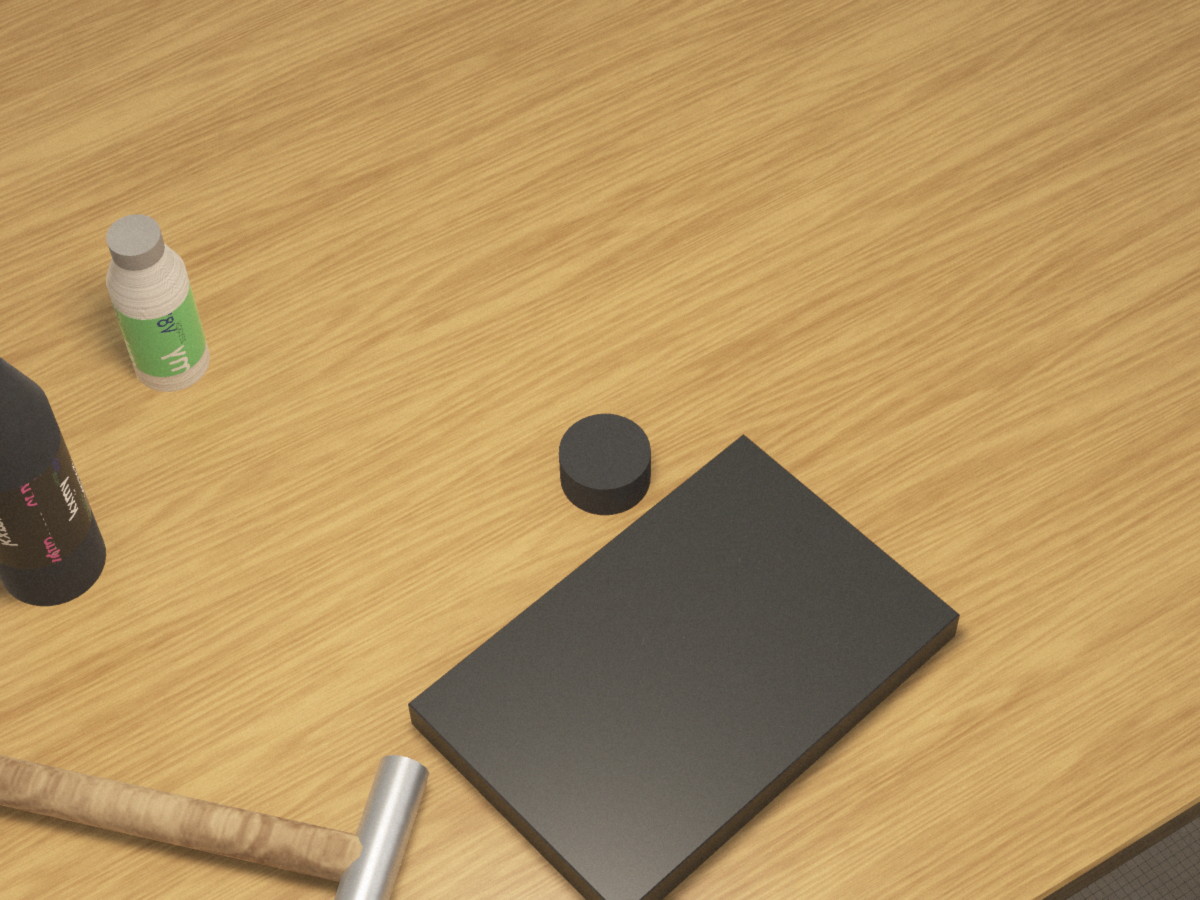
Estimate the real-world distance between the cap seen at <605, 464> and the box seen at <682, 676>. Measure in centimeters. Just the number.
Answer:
14.0
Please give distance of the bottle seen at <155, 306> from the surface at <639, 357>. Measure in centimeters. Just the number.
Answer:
28.5
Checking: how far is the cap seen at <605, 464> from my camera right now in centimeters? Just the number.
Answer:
120.4
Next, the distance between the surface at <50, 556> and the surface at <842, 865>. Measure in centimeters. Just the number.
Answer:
45.1
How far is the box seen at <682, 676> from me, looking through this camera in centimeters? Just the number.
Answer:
113.0
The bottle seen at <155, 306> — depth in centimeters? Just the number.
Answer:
120.7
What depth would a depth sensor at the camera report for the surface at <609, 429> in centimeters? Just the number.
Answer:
121.8
